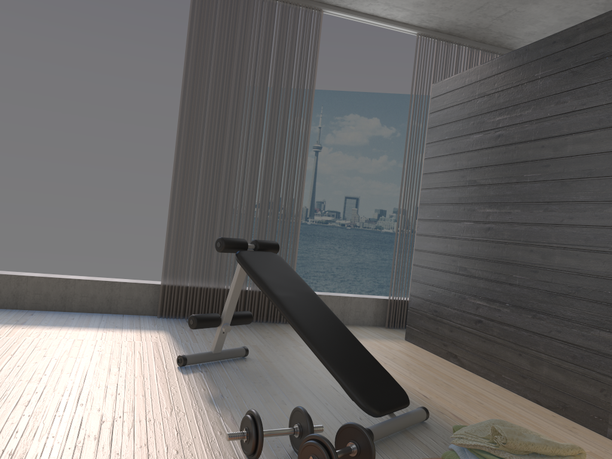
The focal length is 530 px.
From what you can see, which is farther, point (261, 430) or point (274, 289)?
point (274, 289)

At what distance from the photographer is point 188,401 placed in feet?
7.97

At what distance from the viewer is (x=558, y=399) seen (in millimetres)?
2834

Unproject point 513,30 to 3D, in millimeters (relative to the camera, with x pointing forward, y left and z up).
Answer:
(4663, -1822, 1754)

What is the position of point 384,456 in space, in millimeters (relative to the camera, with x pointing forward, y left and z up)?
(2051, -304, -880)

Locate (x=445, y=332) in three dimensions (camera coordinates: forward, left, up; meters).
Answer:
(3.88, -1.02, -0.75)

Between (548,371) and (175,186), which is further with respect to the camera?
(175,186)

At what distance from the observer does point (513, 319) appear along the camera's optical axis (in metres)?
3.22

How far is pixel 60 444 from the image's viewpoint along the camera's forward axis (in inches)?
73.4

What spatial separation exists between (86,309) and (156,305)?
523 mm

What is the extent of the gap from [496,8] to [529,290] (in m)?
2.44

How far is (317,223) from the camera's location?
113ft

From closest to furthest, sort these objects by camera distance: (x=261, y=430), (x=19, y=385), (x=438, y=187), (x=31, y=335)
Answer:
(x=261, y=430) < (x=19, y=385) < (x=31, y=335) < (x=438, y=187)

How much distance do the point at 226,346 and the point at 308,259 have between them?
30.9 meters

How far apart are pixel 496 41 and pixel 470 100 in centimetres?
148

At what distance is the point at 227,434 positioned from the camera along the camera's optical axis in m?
1.87

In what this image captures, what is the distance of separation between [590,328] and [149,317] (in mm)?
3106

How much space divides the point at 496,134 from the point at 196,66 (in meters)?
2.36

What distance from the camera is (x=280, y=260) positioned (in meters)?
3.00

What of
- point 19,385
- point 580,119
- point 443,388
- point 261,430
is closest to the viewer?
point 261,430

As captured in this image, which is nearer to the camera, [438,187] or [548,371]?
[548,371]

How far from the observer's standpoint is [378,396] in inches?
91.3

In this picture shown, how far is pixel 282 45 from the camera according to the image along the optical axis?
447 cm
